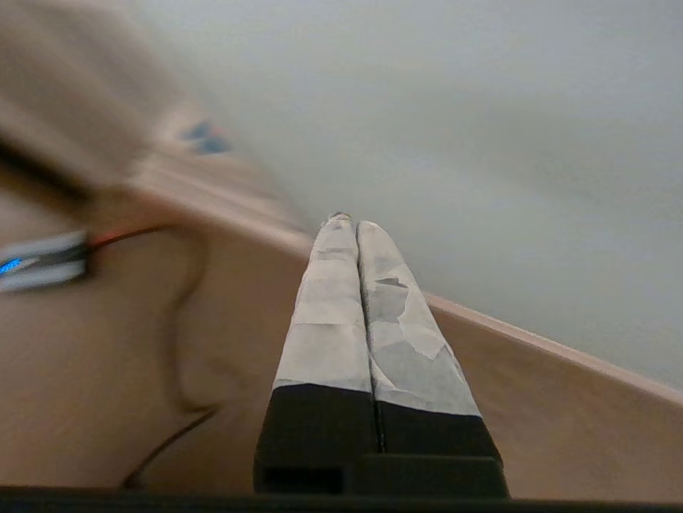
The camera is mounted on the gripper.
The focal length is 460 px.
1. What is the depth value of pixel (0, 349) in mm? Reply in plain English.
Somewhere near 980 mm.
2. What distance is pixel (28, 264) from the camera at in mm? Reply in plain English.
About 1025 mm from the camera.
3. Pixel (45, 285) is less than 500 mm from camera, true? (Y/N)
N
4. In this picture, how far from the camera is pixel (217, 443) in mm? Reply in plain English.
Approximately 872 mm.
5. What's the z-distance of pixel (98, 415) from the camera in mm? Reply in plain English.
I'd estimate 904 mm.
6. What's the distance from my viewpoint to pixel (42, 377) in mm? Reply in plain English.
Approximately 947 mm.
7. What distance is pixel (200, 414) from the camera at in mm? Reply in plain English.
Roughly 889 mm.
